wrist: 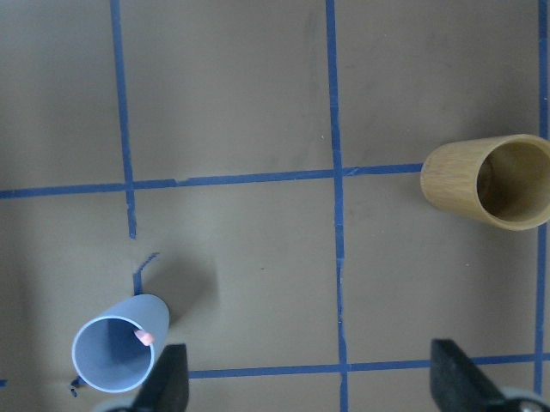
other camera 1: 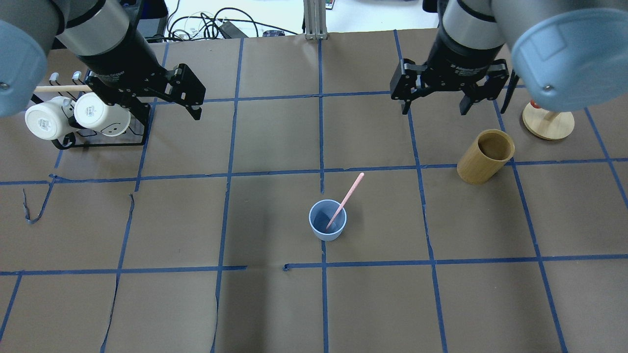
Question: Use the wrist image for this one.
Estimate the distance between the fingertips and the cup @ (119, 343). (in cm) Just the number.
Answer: 35.4

